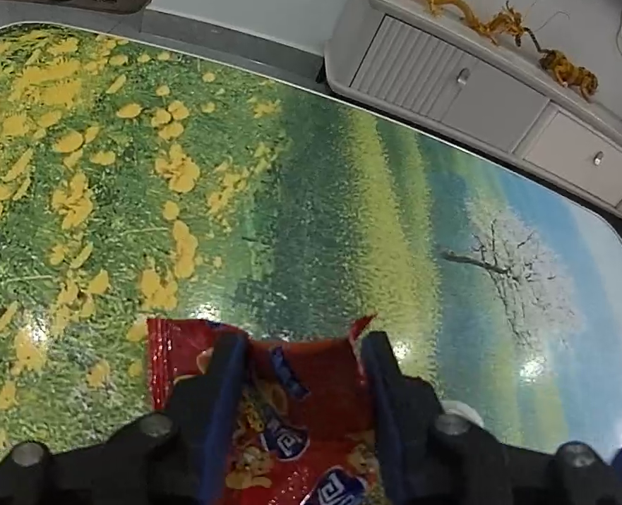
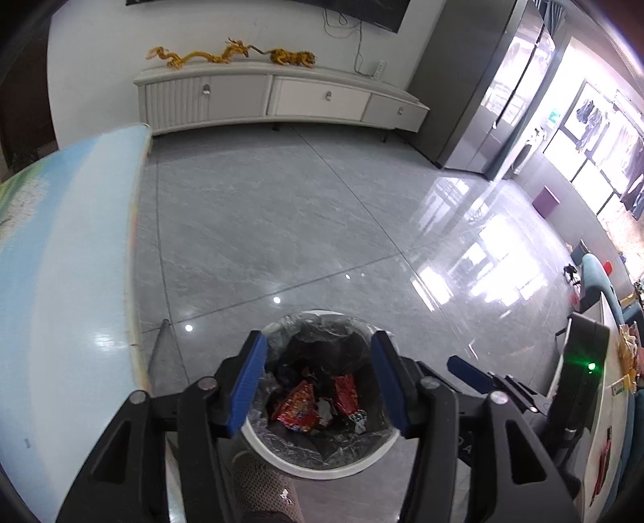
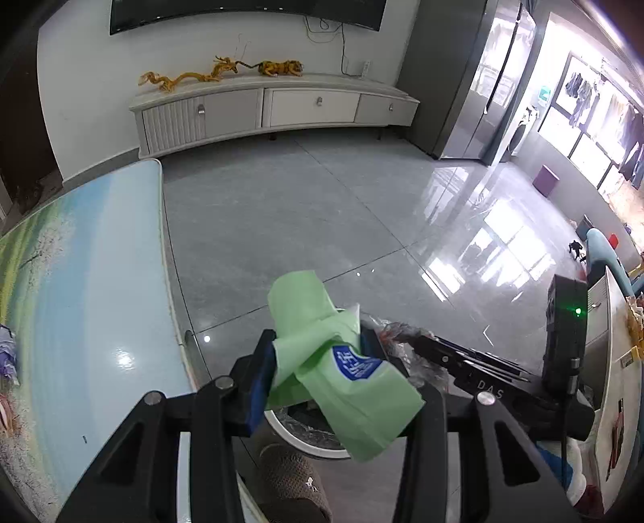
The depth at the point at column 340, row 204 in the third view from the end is 22.7 cm.
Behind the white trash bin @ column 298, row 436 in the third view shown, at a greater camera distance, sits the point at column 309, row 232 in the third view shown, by 60.3 cm.
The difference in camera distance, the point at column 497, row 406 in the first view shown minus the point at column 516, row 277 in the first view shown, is -6.9 cm.
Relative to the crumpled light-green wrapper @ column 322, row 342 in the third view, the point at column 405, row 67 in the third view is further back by 126.0 cm.
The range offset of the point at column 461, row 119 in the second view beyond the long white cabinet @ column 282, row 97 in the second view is 26.0 cm.
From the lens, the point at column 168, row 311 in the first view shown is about 15.2 cm away.
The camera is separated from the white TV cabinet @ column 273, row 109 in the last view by 105.2 cm.
